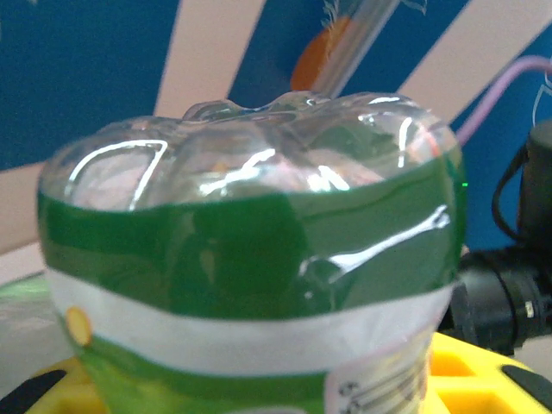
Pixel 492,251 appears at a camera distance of 21.0 centimeters.
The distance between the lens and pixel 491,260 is 20.1 centimeters.
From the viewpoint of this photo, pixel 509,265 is 19.5 centimeters away.
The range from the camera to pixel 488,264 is 20.0 centimeters.
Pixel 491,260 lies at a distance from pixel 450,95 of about 48.1 centimeters.
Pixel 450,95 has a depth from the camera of 58.8 centimeters.
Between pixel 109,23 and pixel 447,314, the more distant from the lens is pixel 109,23.
